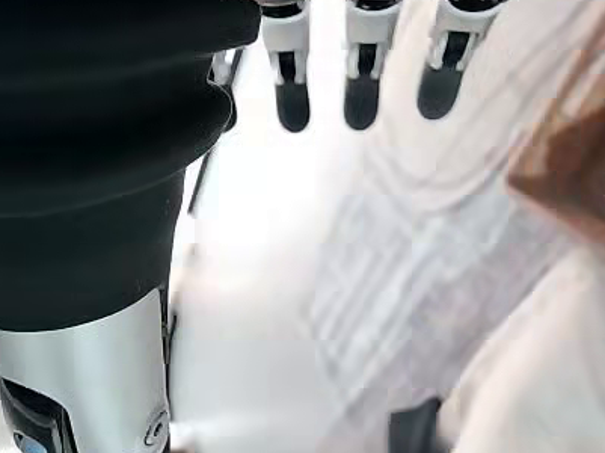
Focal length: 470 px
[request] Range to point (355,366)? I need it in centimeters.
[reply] About 110 cm.
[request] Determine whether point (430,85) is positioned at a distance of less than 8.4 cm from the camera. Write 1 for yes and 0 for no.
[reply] 0
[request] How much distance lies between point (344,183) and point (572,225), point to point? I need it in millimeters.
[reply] About 721 mm.
